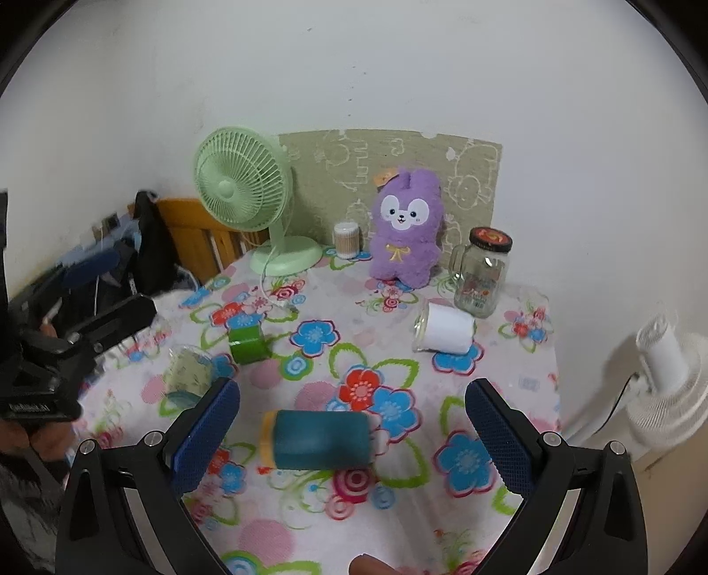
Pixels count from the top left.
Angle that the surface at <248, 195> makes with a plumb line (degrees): 9
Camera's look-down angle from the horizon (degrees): 35
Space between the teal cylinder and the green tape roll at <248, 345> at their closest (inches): 4.9
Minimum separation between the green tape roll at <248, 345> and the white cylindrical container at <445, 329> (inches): 8.3
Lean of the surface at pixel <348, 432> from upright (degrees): 78
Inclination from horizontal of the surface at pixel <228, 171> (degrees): 80
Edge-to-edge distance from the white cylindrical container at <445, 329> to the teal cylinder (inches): 5.6
